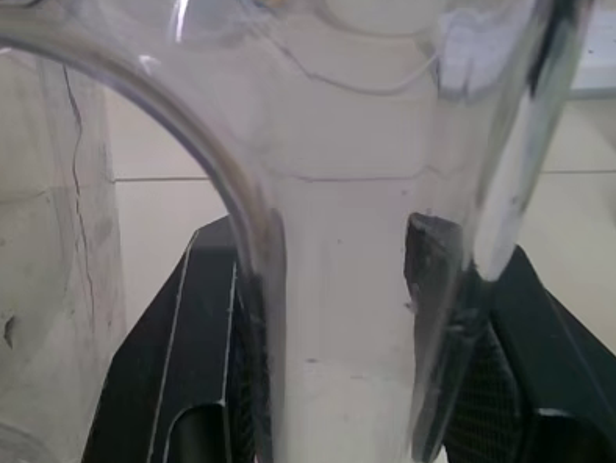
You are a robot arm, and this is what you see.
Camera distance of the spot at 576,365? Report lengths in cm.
6.8

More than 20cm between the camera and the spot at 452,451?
no

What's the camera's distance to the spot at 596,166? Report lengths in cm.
34.6

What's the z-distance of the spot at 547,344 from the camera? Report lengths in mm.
68

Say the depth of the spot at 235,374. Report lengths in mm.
65

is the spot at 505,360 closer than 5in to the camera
yes

